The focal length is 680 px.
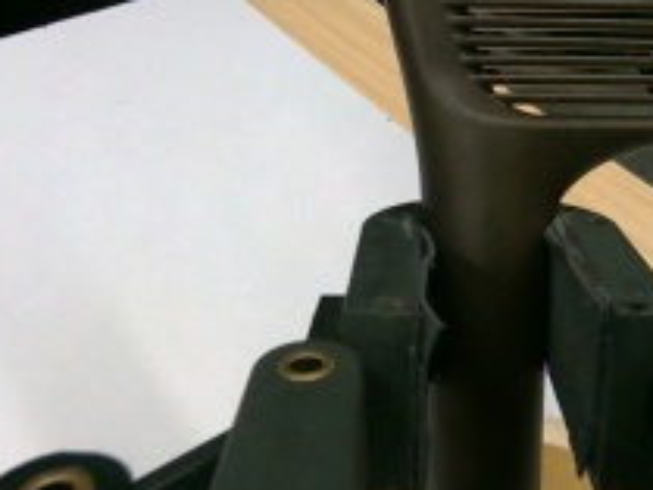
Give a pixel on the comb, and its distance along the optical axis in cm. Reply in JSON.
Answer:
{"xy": [488, 235], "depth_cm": 8.1}

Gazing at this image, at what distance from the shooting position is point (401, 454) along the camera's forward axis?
2.88 inches

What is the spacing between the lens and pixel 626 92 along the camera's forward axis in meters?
0.076

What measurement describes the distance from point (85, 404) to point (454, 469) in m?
0.214

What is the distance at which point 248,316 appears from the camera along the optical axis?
295 mm

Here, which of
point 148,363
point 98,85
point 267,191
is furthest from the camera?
point 98,85

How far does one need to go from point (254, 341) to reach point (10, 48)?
10.64 inches

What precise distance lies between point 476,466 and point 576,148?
0.043 metres

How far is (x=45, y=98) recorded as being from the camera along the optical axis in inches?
15.79

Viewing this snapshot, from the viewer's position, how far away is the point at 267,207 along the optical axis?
33.8cm

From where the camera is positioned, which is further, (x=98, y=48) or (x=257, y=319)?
(x=98, y=48)

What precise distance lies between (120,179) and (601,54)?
0.310 m

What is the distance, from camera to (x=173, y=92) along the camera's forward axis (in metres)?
0.404

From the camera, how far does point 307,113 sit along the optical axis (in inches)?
15.19

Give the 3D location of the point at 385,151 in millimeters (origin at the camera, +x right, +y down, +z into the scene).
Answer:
(33, -50, 363)

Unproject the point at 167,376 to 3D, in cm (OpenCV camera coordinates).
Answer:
(-6.0, 5.1, 27.8)

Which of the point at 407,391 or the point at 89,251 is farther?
the point at 89,251

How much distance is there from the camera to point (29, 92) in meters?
0.406
